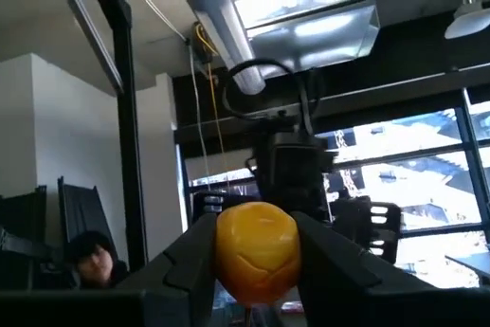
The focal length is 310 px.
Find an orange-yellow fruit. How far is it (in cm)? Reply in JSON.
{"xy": [259, 248], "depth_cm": 8.7}
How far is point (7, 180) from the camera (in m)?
2.748
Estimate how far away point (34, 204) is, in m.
2.612
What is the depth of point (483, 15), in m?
2.759
